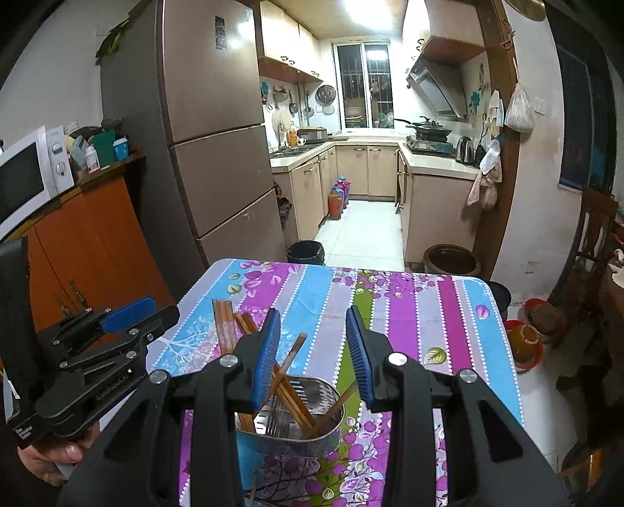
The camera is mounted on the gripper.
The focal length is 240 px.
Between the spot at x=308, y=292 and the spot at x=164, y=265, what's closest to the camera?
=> the spot at x=308, y=292
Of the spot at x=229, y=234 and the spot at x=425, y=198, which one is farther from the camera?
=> the spot at x=425, y=198
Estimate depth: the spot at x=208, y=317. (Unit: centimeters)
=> 50.9 cm
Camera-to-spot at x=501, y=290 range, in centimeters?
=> 112.5 cm
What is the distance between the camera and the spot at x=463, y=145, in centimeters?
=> 136.0 cm
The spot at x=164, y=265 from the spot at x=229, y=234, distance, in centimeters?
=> 39.0 cm
